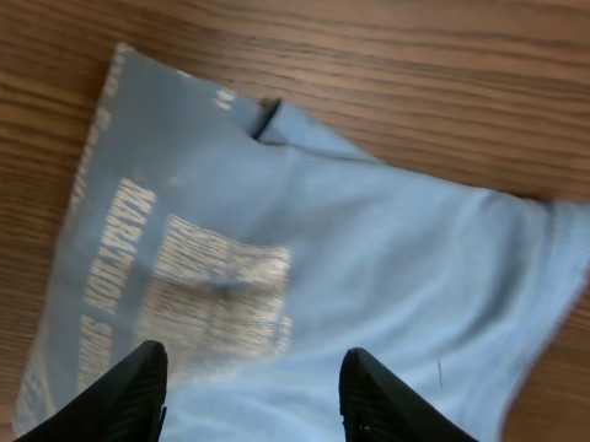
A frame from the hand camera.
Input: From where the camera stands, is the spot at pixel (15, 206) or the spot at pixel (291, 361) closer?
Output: The spot at pixel (15, 206)
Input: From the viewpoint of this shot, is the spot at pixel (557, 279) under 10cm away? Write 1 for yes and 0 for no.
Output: 0
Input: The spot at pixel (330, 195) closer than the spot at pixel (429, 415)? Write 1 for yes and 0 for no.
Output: 0
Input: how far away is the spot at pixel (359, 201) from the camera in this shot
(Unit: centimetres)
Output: Approximately 20.1cm
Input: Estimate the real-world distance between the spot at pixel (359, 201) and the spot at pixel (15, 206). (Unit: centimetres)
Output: Approximately 16.0cm
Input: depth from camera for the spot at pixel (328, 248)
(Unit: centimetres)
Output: Approximately 20.3cm
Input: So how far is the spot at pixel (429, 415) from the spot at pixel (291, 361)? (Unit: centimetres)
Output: Approximately 15.9cm
